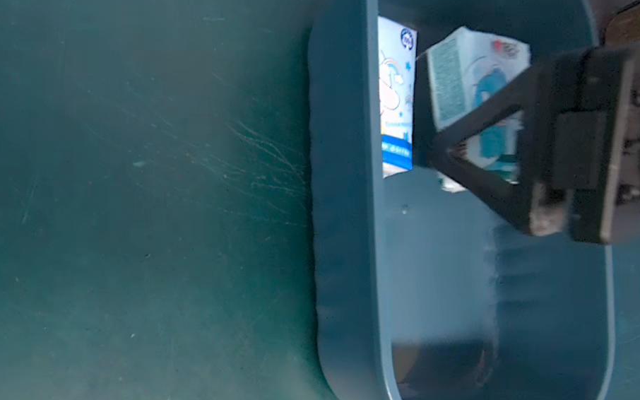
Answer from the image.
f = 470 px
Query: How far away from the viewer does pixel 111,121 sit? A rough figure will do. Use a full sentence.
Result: Looking through the camera, pixel 111,121 is about 21 centimeters away.
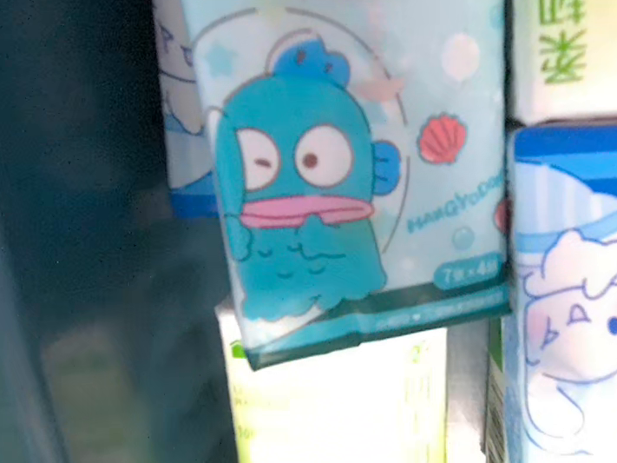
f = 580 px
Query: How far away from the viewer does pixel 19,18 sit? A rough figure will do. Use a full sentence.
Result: Looking through the camera, pixel 19,18 is about 10 centimeters away.
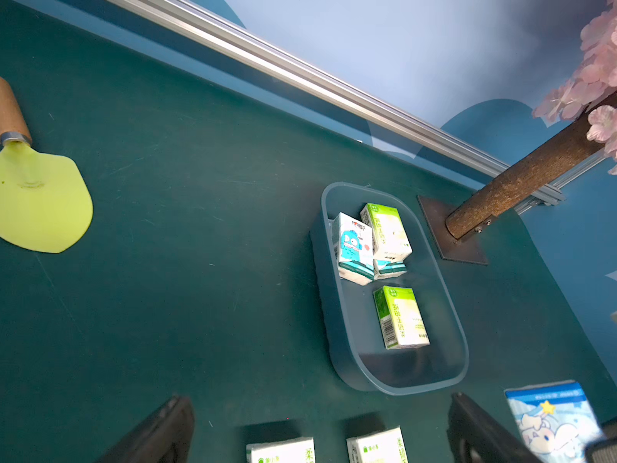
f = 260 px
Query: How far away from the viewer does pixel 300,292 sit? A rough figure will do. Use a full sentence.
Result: Looking through the camera, pixel 300,292 is about 30 centimeters away.
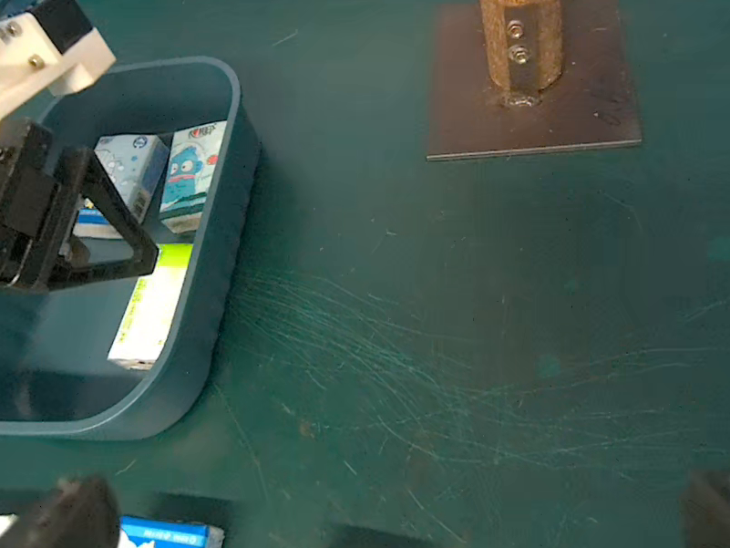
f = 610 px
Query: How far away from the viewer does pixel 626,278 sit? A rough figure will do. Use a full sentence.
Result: Looking through the camera, pixel 626,278 is about 36 centimeters away.
